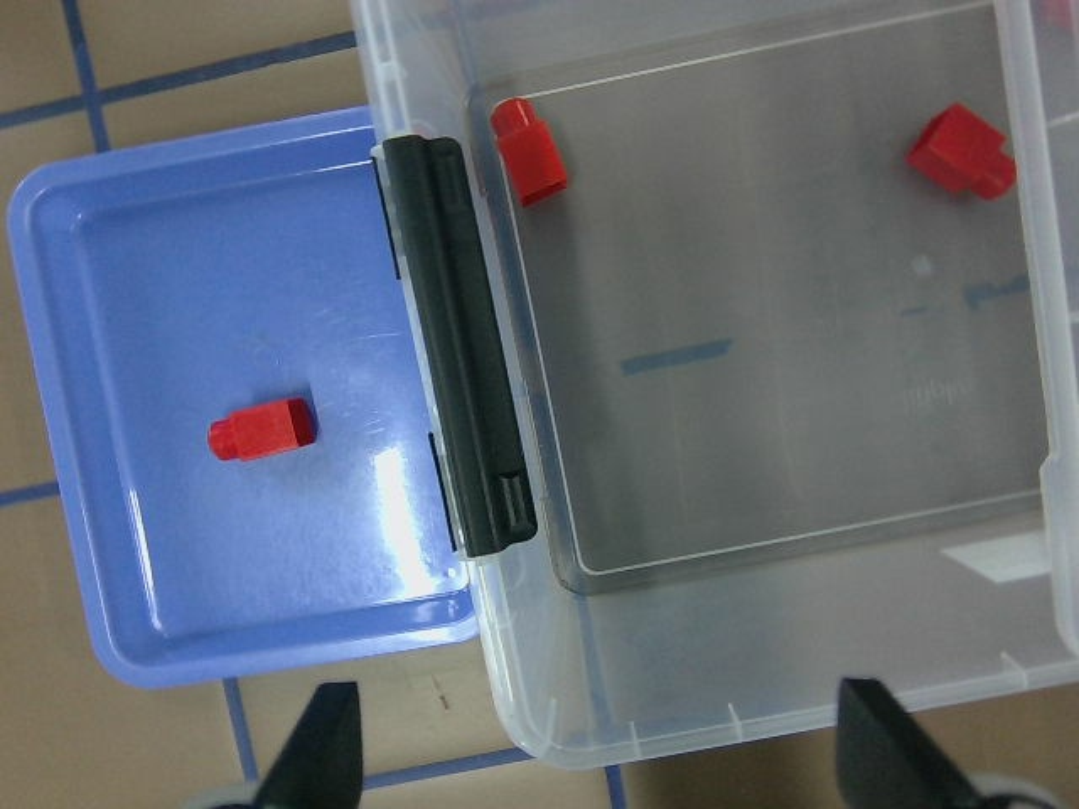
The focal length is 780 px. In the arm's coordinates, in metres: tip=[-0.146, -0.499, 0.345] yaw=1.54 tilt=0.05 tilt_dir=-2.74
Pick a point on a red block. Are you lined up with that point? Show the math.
Red block: at (272, 428)
Spot straight below the gripper: (574, 463)
Error right in the image ≈ -0.184 m
Error up in the image ≈ 0.026 m
Image right, in the arm's axes = (cos(yaw), sin(yaw)) = (cos(1.54), sin(1.54)) = (0.031, 1.000)
Image up, in the arm's axes = (-sin(yaw), cos(yaw)) = (-1.000, 0.031)
Move = error right × image right + error up × image up = -0.184 × (0.031, 1.000) + 0.026 × (-1.000, 0.031) = (-0.032, -0.183) m
New position = tip + move = (-0.146, -0.499) + (-0.032, -0.183) = (-0.178, -0.682) m
Distance to move = √((-0.032)² + (-0.183)²) = 0.186 m
Lined up (within 0.02 m)? 0.186 ≥ 0.02, so no
